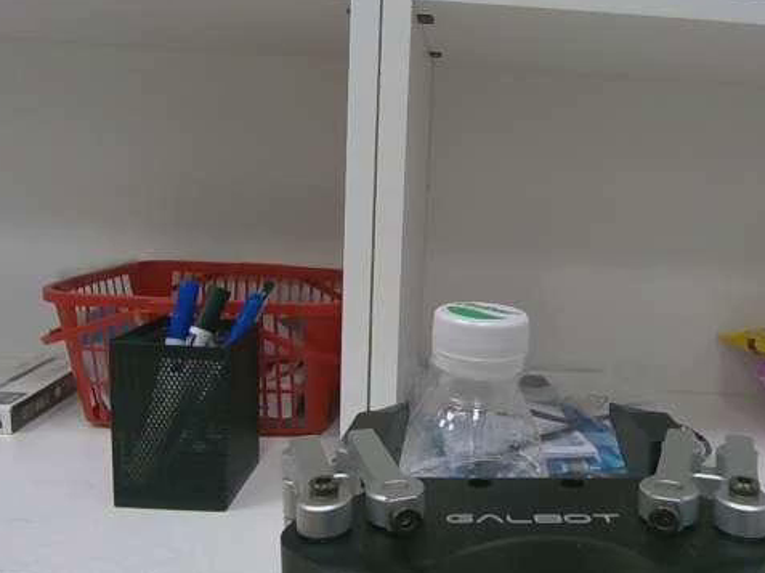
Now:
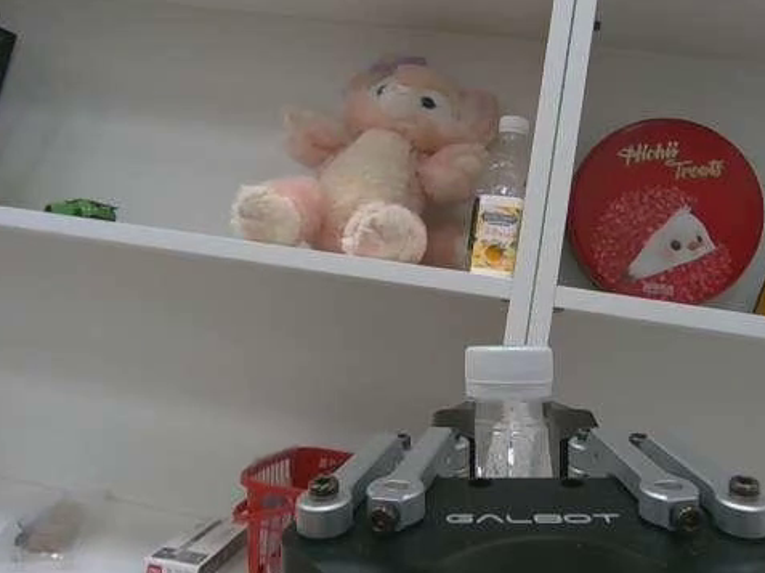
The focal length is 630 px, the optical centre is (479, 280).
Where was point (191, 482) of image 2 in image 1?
[17, 321]
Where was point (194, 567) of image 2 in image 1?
[5, 407]
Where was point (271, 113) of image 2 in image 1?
out of view
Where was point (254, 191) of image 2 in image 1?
out of view
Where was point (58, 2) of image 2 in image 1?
out of view
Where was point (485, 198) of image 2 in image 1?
out of view
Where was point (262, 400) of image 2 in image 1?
[85, 211]
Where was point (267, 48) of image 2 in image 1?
out of view
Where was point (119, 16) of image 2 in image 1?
out of view
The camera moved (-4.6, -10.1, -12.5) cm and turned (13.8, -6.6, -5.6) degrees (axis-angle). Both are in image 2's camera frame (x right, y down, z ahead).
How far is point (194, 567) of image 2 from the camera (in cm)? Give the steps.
Same point in image 1: (5, 407)
Lens distortion: small
Corrected for the turn = (5, 407) rotated by (-13.8, 6.6, 5.6) degrees = (66, 514)
Disparity in x = 66 - 194 = -128 px
Pixels from centre = 66 - 479 = -413 px
Depth = (focal length * move right - pixels from centre * move ahead) / disparity = (630 * (-4.6) - (-413) * (-12.5)) / (-128) = (-2898 - 5162.5) / (-128) = -8060.5 / (-128) = 63.0 cm
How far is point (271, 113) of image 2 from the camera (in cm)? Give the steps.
Same point in image 1: out of view, so can't triangulate
Estimated depth ≈ 83.4 cm
